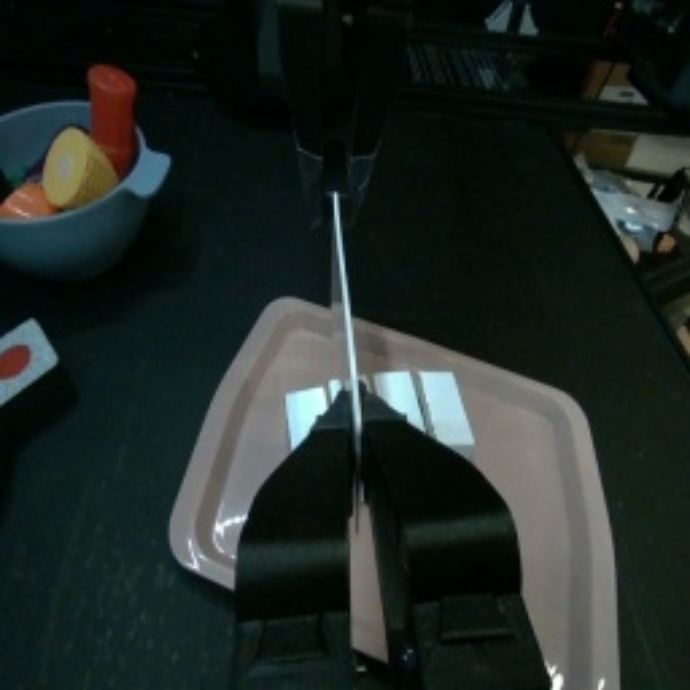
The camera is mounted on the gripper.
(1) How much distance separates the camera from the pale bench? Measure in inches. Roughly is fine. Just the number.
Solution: not in this picture
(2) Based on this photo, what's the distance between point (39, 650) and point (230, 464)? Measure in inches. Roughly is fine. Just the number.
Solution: 4
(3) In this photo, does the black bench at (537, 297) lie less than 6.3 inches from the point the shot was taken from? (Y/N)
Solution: N
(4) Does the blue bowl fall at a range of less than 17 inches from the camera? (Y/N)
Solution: Y
